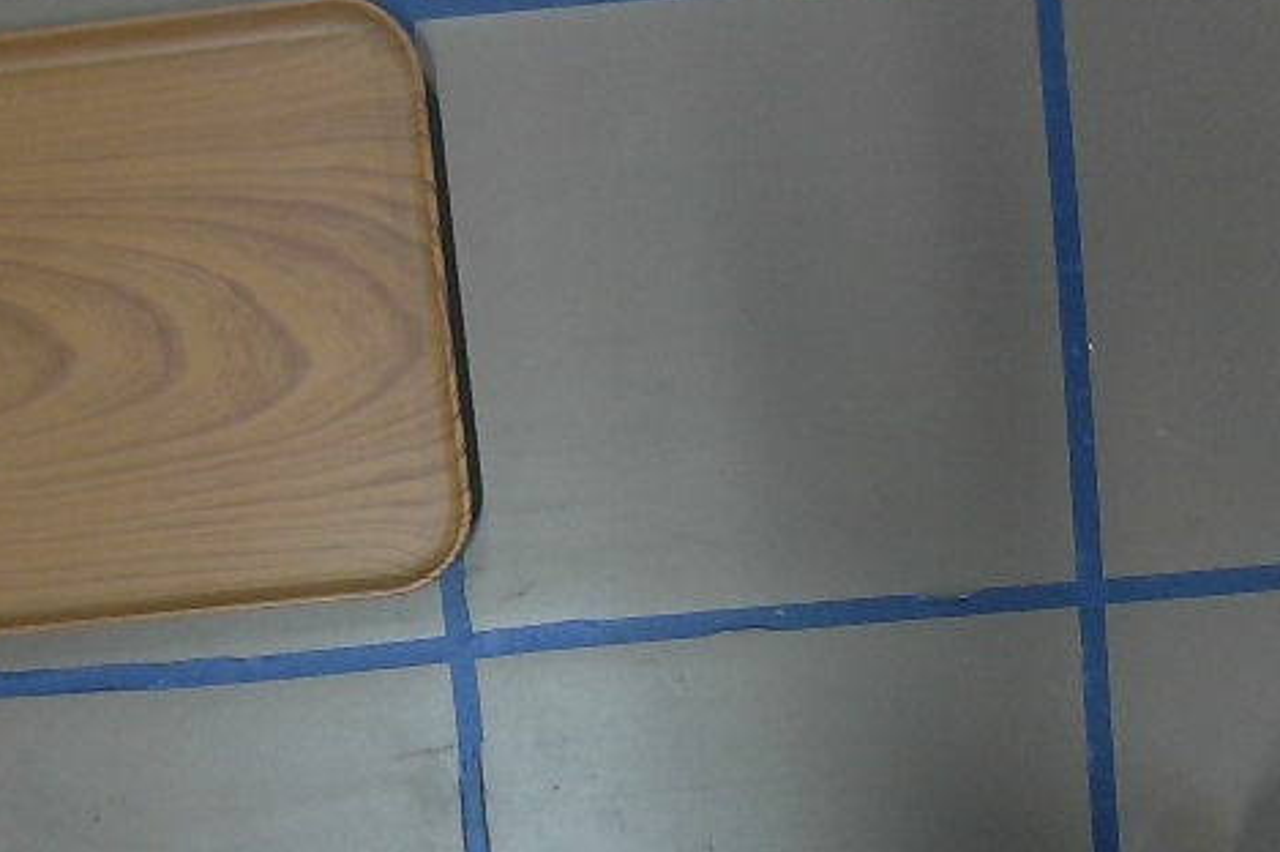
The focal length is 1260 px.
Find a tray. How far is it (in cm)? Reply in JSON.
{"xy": [129, 339], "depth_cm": 48.0}
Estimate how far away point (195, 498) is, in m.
0.483
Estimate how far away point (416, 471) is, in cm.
48.0
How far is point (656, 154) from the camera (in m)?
0.477
